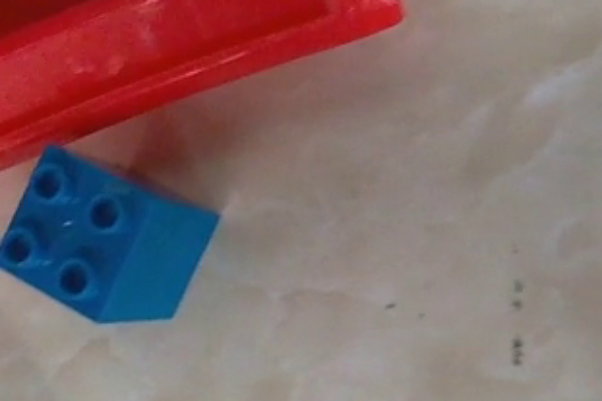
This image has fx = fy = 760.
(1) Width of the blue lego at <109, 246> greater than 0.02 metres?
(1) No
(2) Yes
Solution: (2)
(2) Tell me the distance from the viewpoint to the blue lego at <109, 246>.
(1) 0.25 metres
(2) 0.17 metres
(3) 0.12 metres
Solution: (2)
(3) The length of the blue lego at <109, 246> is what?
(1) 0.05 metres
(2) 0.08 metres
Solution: (1)
